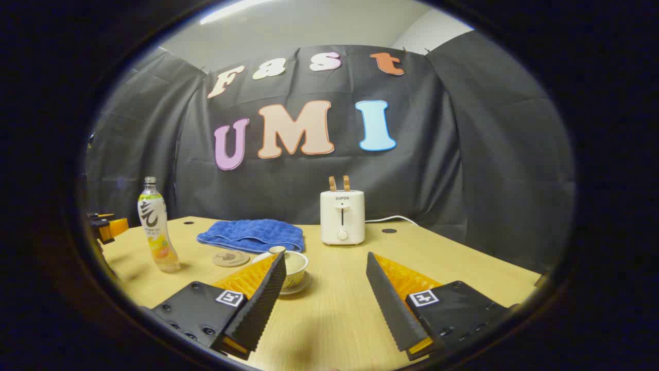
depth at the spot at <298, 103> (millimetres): 777
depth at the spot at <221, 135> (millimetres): 824
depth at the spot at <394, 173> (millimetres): 760
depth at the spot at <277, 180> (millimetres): 812
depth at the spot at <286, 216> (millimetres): 828
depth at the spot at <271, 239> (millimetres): 433
